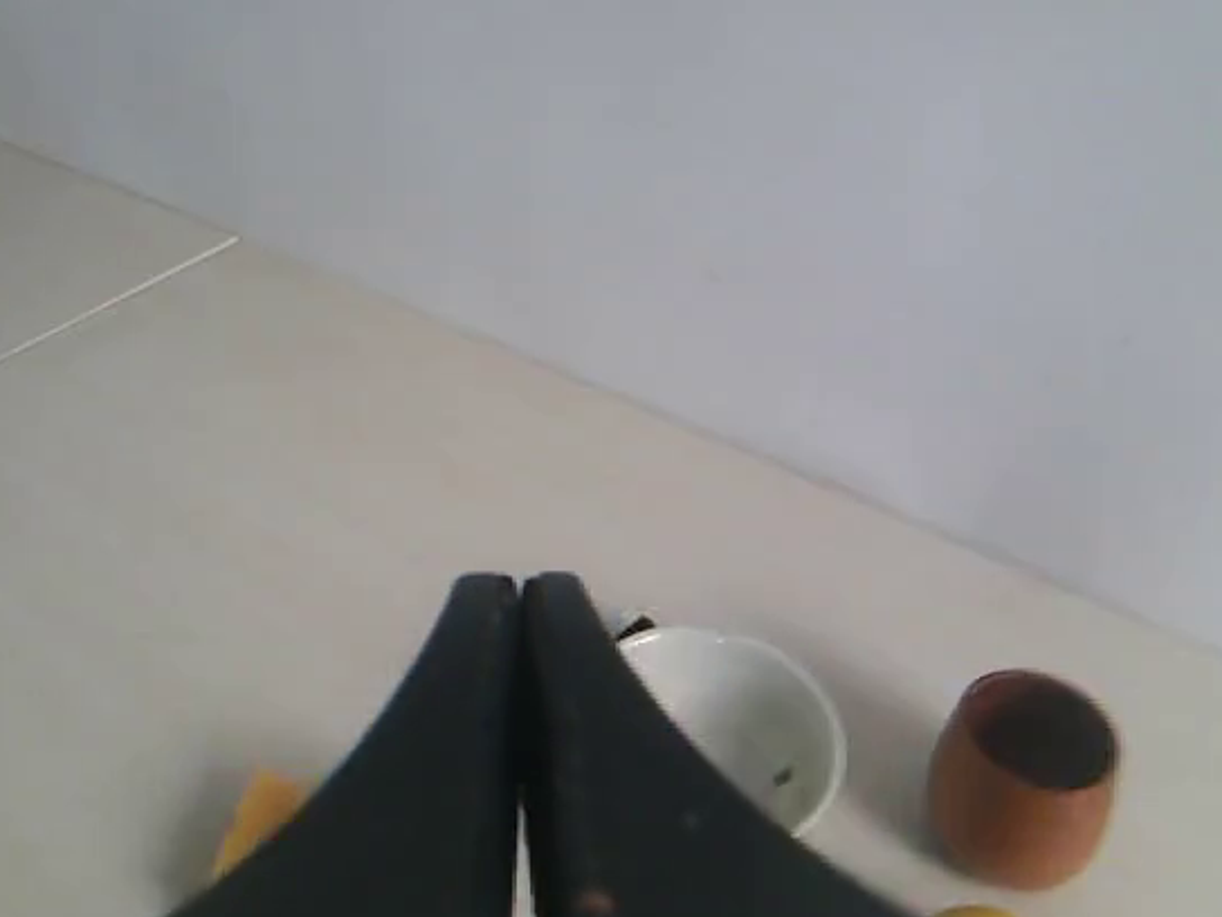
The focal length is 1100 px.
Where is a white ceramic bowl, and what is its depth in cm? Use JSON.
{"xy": [753, 711], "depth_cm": 57.0}
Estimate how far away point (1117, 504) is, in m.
0.606
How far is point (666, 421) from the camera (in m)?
0.796
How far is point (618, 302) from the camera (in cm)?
76.8
